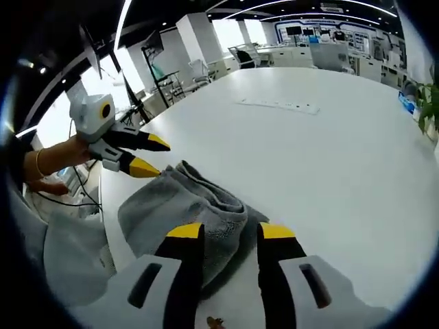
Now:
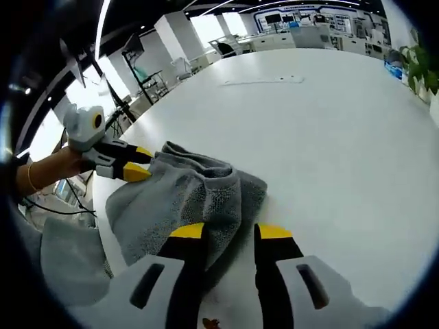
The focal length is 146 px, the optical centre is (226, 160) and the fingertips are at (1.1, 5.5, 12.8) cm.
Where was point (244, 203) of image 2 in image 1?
[247, 232]
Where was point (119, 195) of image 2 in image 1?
[131, 207]
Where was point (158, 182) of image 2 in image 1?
[169, 201]
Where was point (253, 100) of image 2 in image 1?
[267, 128]
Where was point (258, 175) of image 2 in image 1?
[262, 211]
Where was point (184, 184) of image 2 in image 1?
[197, 211]
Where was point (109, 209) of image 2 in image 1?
[122, 219]
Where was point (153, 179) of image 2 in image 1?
[164, 196]
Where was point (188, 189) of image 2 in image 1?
[200, 215]
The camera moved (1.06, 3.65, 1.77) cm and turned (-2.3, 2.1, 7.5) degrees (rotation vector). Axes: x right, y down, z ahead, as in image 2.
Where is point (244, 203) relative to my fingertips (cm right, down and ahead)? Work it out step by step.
Same point in image 1: (247, 232)
Lens distortion: too large to triangulate
Depth ≈ 13.1 cm
Right of the camera = (x − centre x) × depth / focal length = (244 − 226) × 13.1 / 146 = 1.6 cm
Down from the camera = (y − centre y) × depth / focal length = (203 − 160) × 13.1 / 146 = 3.9 cm
Offset = (right, down, depth) − fingertips = (1.6, 3.9, 13.1) − (1.1, 5.5, 12.8) = (0.5, -1.6, 0.3) cm
Between the fingers? maybe
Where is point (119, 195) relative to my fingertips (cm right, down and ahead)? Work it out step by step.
Same point in image 1: (131, 207)
Lens distortion: too large to triangulate
Depth ≈ 17.1 cm
Right of the camera ≈ -16.3 cm
Down from the camera ≈ 5.4 cm
Offset = (right, down, depth) − fingertips = (-16.3, 5.4, 17.1) − (1.1, 5.5, 12.8) = (-17.4, -0.1, 4.3) cm
Between the fingers? no
